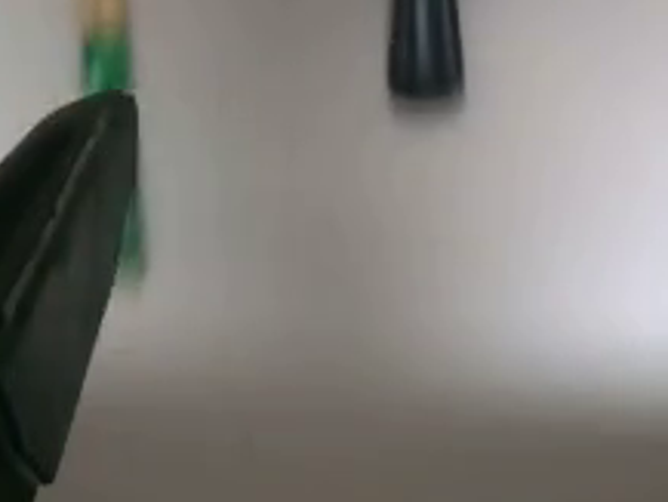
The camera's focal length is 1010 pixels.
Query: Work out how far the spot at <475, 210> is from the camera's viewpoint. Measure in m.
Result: 0.313
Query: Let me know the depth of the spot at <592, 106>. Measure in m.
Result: 0.302
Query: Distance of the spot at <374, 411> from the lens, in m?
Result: 0.330
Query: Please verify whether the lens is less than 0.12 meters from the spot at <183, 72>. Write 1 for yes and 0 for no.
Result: 0
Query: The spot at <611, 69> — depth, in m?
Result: 0.298
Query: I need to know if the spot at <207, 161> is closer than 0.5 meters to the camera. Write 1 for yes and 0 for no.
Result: 1
